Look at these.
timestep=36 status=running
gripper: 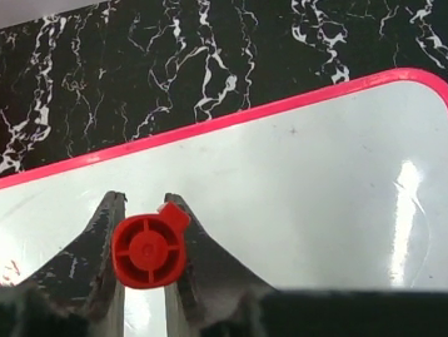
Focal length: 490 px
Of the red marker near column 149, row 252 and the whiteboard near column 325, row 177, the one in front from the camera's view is the red marker.
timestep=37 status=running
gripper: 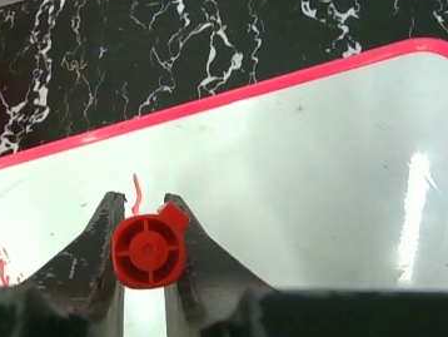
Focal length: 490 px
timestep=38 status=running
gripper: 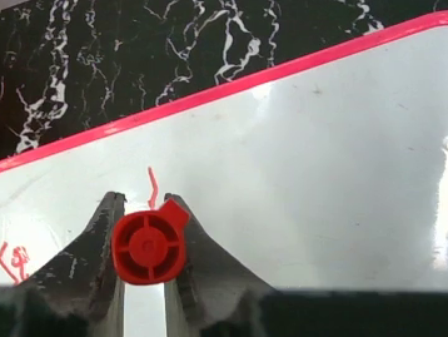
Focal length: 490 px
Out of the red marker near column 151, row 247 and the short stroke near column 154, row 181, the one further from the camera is the short stroke.
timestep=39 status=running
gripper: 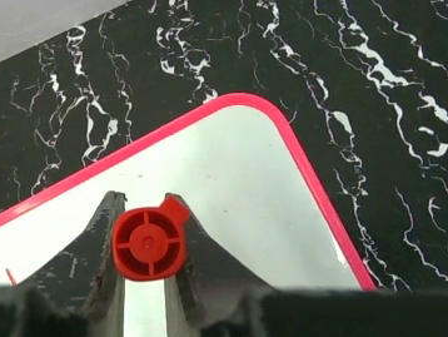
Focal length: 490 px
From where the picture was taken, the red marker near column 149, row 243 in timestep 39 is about 9.7 cm away.
